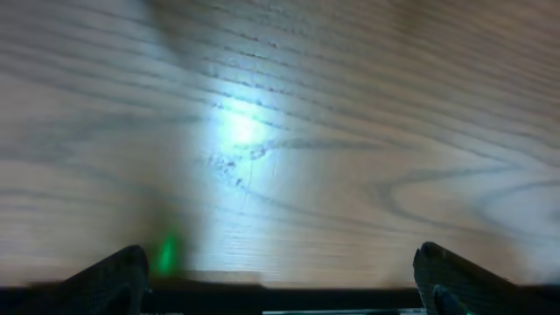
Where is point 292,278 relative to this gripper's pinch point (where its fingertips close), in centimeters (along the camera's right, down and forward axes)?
(1.1, 8.5, 18.4)

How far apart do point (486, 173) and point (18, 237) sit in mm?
331

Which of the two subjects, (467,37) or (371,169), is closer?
(467,37)

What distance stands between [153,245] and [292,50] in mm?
177

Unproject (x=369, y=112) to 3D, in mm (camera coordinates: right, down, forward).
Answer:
(48, -25, 156)

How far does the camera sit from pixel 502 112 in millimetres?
168

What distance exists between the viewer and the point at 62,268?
0.221 metres

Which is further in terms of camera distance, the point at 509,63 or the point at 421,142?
the point at 421,142

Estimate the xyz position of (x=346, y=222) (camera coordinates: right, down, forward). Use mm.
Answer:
(51, 51, 225)

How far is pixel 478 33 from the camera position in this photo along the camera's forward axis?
13.3 centimetres

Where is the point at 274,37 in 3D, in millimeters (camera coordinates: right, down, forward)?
(-3, -52, 123)

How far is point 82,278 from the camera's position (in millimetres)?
68

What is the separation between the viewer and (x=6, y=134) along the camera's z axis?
0.451 ft

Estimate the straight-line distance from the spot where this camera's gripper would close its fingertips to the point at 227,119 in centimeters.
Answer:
8.0

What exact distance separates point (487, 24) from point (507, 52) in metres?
0.023

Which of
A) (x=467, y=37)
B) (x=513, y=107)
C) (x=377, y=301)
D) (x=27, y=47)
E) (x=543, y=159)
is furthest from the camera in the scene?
(x=377, y=301)

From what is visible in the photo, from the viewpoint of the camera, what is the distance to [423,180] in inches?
7.95

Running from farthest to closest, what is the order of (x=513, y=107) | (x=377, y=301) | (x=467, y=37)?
1. (x=377, y=301)
2. (x=513, y=107)
3. (x=467, y=37)

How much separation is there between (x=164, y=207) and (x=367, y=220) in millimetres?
152

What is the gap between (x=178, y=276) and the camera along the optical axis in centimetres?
25.0

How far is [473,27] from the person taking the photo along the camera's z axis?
131 millimetres

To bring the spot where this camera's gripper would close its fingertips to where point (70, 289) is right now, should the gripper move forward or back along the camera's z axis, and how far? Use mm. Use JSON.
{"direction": "back", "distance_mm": 32}

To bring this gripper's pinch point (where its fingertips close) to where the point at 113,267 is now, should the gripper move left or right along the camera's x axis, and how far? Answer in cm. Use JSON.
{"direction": "left", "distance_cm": 4.5}

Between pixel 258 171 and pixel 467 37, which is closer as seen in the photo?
pixel 467 37

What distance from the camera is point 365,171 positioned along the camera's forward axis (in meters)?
0.187

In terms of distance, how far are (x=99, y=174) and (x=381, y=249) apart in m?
0.235

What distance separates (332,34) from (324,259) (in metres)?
0.202
